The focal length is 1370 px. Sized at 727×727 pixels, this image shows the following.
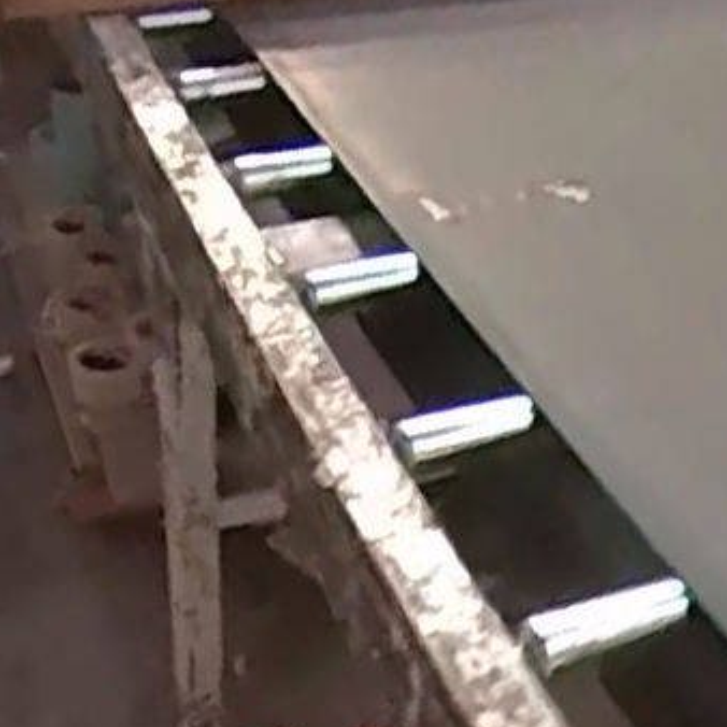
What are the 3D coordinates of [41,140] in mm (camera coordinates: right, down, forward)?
(-572, -396, 2434)

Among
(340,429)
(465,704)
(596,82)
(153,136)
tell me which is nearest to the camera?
(465,704)

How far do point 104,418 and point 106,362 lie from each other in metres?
0.078

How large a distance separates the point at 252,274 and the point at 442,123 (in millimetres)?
521

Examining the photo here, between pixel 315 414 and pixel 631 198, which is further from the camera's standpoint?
pixel 631 198

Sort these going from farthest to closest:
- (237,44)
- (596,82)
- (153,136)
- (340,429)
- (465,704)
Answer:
1. (596,82)
2. (237,44)
3. (153,136)
4. (340,429)
5. (465,704)

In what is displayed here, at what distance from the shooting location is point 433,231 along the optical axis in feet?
3.753

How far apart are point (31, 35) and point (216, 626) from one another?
105.5 cm

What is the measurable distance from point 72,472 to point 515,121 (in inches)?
31.32

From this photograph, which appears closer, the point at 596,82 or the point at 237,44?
the point at 237,44

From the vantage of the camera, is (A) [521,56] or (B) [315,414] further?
(A) [521,56]

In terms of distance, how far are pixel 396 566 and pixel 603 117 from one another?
90.8cm

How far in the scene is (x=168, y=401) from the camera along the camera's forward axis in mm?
1383

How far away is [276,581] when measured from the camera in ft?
4.818

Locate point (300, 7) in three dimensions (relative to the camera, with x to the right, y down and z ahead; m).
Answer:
(-0.069, -0.385, 1.462)

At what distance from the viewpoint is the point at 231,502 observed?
1429mm

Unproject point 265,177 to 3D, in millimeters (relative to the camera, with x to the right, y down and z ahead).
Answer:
(-88, -167, 1222)

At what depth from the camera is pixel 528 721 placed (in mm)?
701

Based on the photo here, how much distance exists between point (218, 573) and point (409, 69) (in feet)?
1.880

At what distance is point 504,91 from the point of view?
1496 mm

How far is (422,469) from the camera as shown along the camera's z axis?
0.913 m

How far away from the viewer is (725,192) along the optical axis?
160.0 cm

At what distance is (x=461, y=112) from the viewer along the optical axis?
1.476 meters
